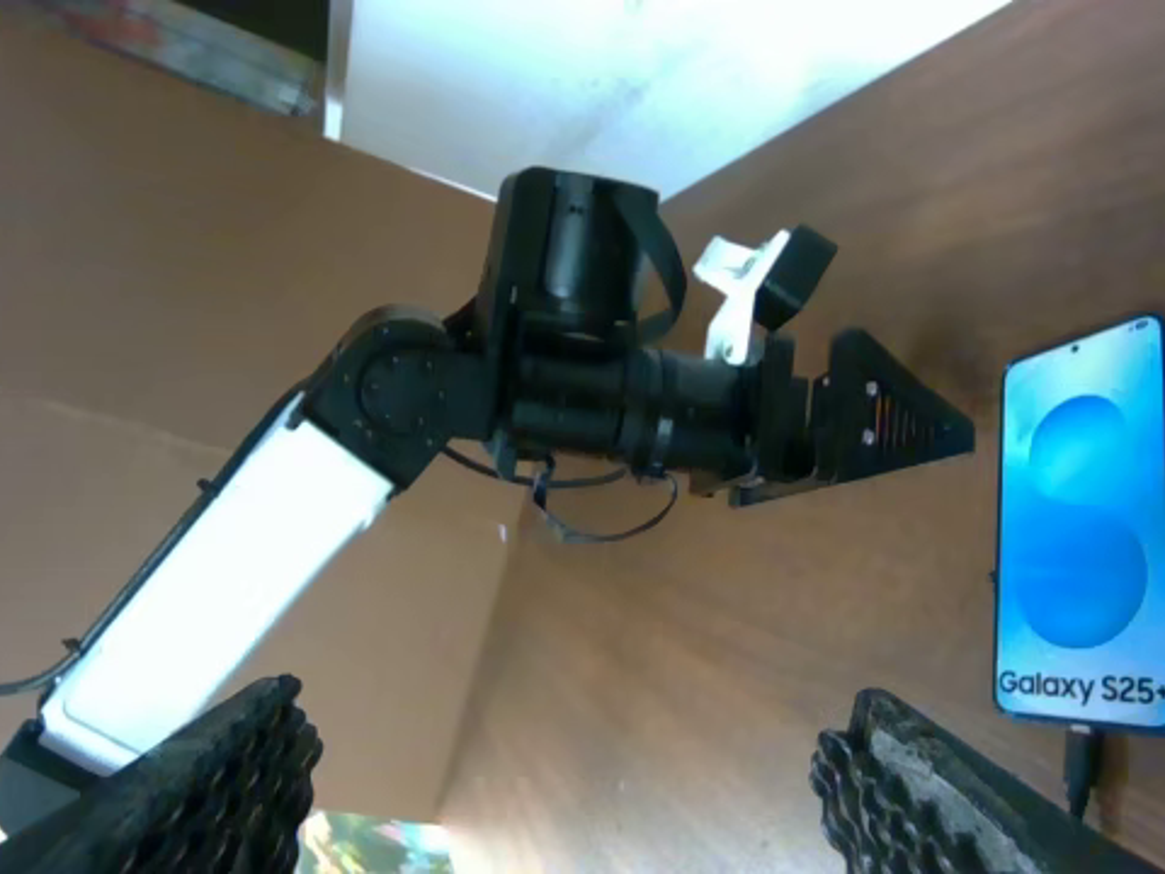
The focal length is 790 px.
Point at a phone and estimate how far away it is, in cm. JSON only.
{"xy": [1088, 574], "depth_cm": 30.1}
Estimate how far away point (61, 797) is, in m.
0.327
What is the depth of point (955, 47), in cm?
48.5
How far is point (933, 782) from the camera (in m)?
0.071
